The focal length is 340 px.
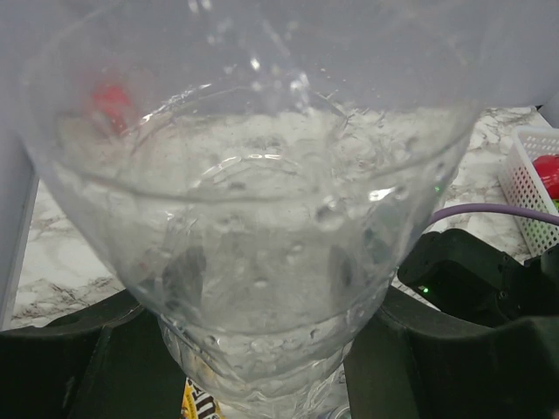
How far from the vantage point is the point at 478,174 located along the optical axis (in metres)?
0.698

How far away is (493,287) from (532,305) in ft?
0.126

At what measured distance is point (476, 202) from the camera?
25.71 inches

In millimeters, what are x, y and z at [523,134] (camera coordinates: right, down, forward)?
(451, -147, 632)

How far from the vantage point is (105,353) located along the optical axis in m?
0.066

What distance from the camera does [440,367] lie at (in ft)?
0.167

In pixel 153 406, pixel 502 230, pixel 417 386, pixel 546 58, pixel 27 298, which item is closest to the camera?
pixel 417 386

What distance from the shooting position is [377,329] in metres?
0.077

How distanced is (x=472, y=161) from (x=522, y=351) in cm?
78.9

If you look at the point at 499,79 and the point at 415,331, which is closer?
the point at 415,331

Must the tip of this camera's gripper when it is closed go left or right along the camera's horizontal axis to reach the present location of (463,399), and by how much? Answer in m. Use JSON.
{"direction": "right", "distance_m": 0.032}

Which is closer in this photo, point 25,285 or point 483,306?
point 483,306

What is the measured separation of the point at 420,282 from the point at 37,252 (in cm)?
49.9

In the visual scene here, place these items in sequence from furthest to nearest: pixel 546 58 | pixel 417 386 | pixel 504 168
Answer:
1. pixel 546 58
2. pixel 504 168
3. pixel 417 386

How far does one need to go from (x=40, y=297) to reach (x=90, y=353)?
1.582 feet

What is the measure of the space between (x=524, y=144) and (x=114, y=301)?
2.535 feet

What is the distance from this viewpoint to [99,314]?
3.13 inches

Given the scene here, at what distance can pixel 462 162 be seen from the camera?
0.710m

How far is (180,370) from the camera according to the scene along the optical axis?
111 mm

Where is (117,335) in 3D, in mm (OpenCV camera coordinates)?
(-34, 26, 71)

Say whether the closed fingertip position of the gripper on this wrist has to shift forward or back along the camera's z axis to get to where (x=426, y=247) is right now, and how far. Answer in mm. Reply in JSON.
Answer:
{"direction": "forward", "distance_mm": 156}

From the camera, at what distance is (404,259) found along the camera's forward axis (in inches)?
12.94

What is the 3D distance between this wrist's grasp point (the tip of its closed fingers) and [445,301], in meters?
0.218

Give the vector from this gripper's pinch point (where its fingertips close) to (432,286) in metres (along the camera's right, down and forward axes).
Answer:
(0.136, 0.044, 0.144)

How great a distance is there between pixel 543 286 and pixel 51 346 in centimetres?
32.9

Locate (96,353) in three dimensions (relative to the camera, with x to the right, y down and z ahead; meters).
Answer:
(-0.035, 0.026, 0.063)

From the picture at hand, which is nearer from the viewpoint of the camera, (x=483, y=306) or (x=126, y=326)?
(x=126, y=326)
